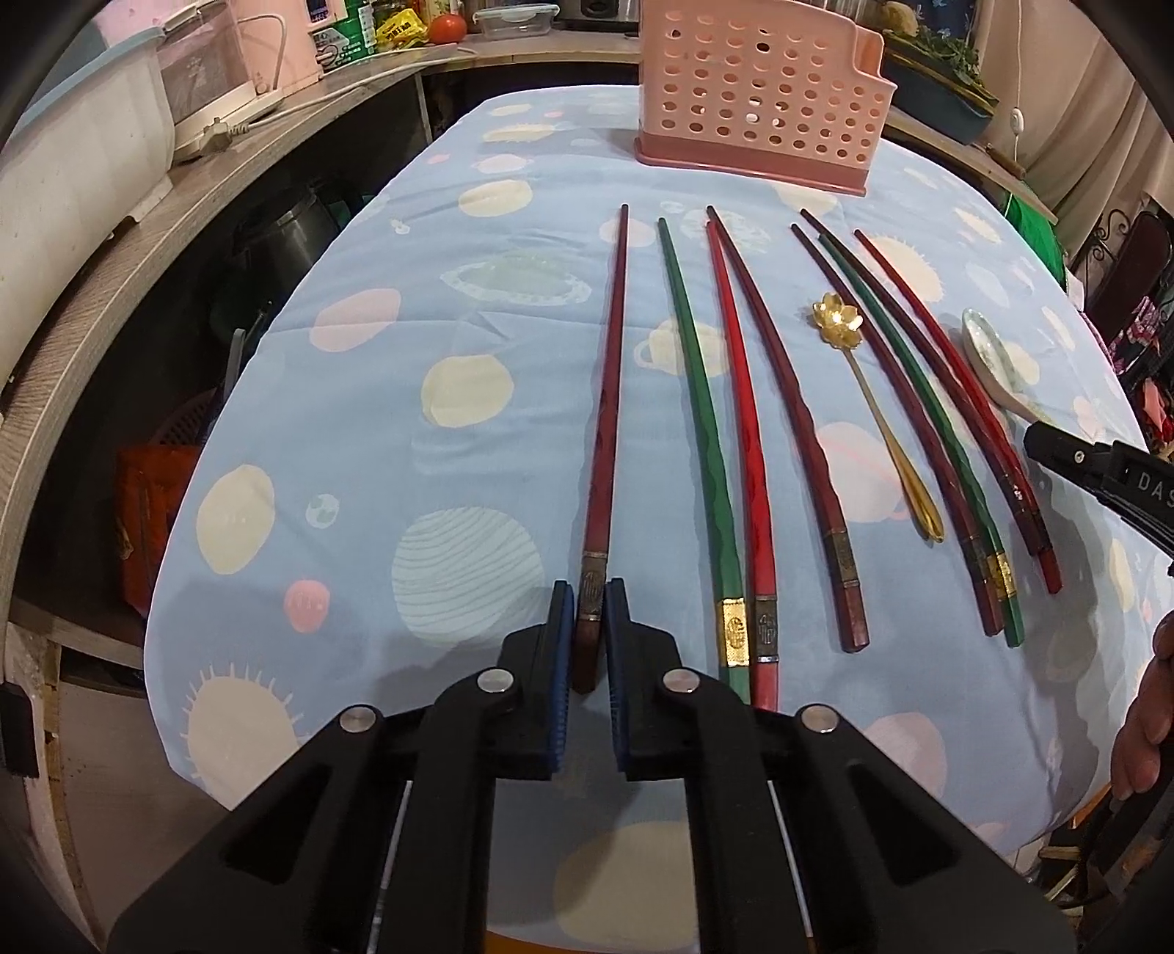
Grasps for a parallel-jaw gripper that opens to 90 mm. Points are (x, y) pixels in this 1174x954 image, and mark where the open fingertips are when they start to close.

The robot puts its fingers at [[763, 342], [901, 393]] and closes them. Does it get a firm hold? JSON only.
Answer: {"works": false, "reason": "misses"}

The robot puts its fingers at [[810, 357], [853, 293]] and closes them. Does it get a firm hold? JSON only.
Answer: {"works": false, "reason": "slips"}

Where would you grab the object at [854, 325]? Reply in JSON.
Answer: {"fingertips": [[768, 298], [894, 346]]}

